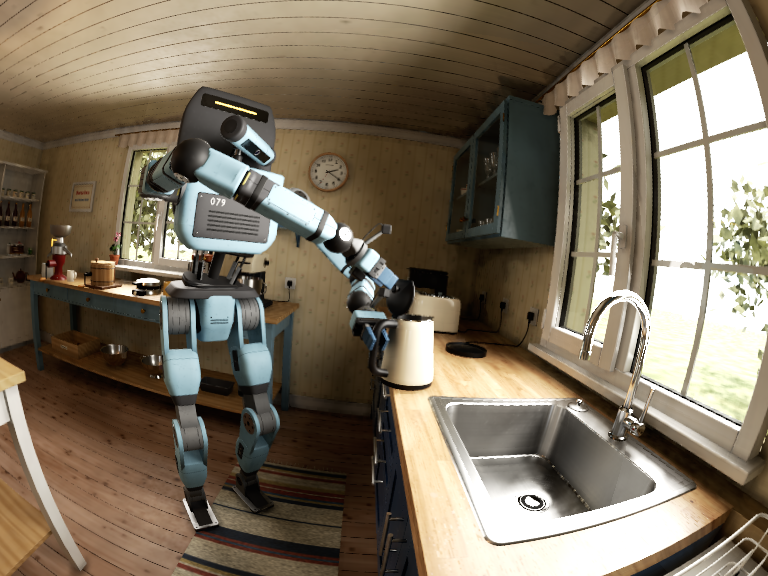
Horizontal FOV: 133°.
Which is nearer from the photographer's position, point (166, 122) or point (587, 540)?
point (587, 540)

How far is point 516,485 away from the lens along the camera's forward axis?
703mm

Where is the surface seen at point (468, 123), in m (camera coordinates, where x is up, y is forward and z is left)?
(1.123, 2.022, -0.577)

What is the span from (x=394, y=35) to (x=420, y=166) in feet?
4.068

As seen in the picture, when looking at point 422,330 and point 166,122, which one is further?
point 166,122

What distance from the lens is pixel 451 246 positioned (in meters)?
2.431

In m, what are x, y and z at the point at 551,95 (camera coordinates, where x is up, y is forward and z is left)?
(0.905, 1.237, -0.787)

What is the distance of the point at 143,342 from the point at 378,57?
2863 millimetres

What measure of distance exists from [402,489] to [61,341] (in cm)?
298.6

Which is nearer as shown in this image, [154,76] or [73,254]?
[154,76]

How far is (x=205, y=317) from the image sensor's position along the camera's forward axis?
108.3 centimetres

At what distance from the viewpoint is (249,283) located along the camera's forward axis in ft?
6.106

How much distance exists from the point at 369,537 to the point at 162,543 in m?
0.947

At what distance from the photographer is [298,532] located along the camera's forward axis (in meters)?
1.196

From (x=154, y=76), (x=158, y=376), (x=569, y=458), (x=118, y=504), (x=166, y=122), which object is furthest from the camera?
(x=166, y=122)

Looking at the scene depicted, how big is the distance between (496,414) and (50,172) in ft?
14.766

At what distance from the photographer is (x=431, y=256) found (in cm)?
243.1

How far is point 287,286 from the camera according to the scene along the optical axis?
7.864 ft

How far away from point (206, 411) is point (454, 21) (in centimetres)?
279.6

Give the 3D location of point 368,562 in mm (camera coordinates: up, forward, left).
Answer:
(-1175, 1077, 66)

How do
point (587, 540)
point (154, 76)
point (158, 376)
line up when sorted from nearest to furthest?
1. point (587, 540)
2. point (154, 76)
3. point (158, 376)

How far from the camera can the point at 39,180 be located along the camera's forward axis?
2.059 metres

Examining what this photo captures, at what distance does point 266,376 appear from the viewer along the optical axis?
1240 millimetres
